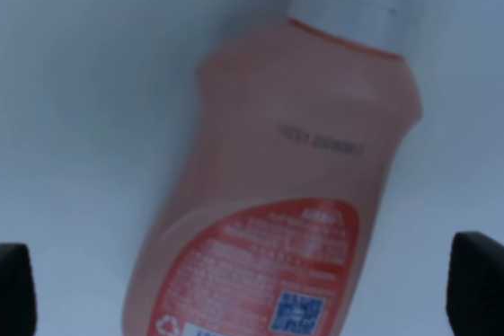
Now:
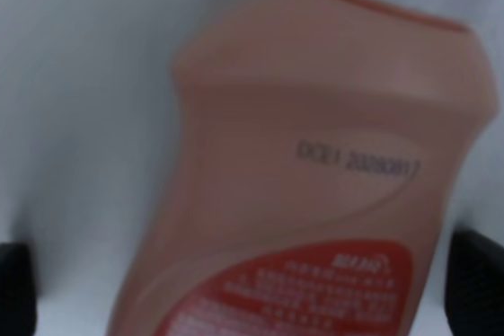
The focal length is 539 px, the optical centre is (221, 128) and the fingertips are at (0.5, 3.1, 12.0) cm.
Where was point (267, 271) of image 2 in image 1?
[256, 219]
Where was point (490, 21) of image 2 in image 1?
[417, 54]
